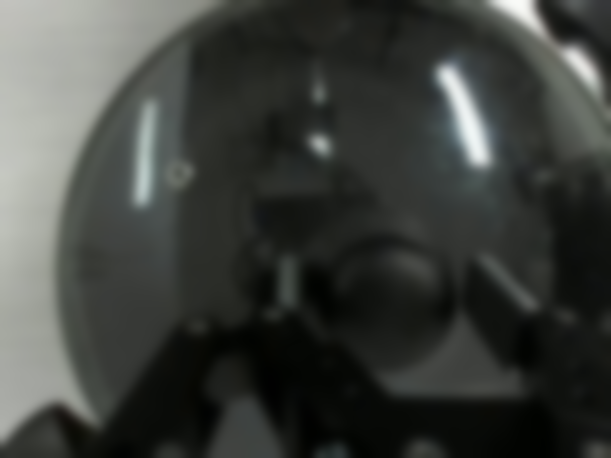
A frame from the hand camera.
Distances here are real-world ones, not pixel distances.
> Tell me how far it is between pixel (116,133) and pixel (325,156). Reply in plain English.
Somewhere around 8.8 cm.
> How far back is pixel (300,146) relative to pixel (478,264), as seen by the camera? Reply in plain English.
I'd say 3.7 cm.
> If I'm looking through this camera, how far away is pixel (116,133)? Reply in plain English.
19.4 cm.
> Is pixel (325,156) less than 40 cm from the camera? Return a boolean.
True
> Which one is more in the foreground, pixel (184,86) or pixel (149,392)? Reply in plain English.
Pixel (149,392) is in front.
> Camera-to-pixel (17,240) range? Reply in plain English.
Its depth is about 31.2 cm.
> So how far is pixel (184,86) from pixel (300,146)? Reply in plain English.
5.3 cm or so.
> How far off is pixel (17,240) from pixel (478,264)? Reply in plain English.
Around 29.6 cm, point to point.
